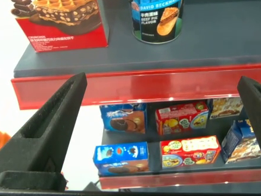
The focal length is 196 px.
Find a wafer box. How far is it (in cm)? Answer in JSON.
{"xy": [61, 12], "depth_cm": 20.7}
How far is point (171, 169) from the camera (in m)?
0.511
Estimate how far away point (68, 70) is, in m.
0.228
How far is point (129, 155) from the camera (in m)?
0.471
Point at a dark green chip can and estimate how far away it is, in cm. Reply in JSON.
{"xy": [157, 12], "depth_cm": 21.6}
